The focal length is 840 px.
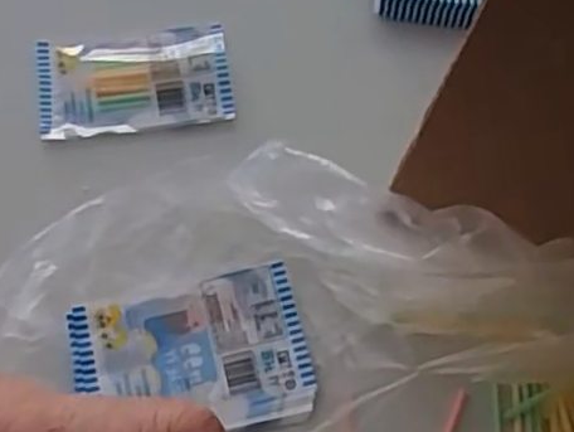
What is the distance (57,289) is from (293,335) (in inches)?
4.56

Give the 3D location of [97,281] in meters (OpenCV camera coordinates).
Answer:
(-0.093, 0.032, 0.415)

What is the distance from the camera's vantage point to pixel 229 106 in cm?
46.4

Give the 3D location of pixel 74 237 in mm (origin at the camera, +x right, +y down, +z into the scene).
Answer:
(-106, 11, 422)

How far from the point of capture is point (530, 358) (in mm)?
344

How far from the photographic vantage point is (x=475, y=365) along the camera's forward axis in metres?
0.355

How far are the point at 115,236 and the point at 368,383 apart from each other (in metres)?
0.149

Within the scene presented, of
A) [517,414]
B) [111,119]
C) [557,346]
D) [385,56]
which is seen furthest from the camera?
[385,56]

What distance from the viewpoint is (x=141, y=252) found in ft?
1.409

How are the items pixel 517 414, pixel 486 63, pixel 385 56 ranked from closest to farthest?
1. pixel 486 63
2. pixel 517 414
3. pixel 385 56

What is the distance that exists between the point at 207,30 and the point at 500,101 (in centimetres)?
22.0

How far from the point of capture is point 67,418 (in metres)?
0.289

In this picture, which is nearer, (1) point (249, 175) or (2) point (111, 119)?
(1) point (249, 175)

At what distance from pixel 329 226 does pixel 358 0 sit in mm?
201

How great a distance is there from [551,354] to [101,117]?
263 millimetres

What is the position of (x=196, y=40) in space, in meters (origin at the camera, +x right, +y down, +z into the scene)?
(-0.050, -0.098, 0.472)

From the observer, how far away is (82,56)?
47.5 cm

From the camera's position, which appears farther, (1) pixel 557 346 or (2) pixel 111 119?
(2) pixel 111 119

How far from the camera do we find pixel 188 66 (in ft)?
1.524

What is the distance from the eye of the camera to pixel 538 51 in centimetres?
28.0

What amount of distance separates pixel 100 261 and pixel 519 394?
0.704 ft

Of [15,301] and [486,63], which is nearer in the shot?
[486,63]

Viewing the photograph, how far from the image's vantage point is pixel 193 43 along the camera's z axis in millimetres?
472
